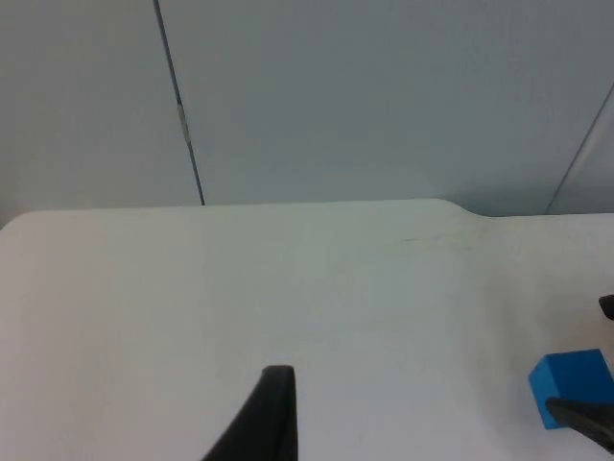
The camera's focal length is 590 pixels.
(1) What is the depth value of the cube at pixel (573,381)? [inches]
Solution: about 18.7 inches
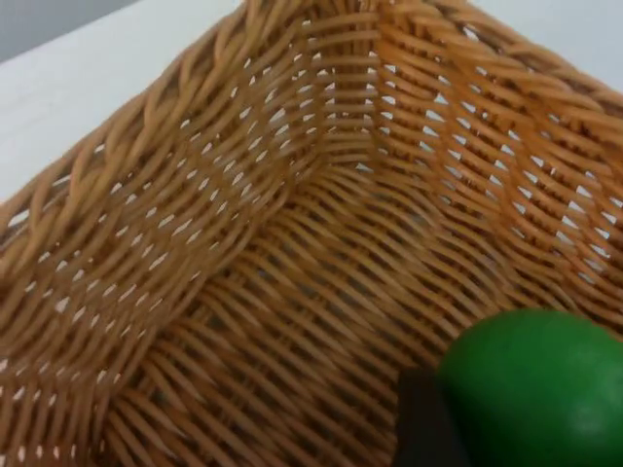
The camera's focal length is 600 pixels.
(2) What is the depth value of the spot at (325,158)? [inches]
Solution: about 8.1 inches
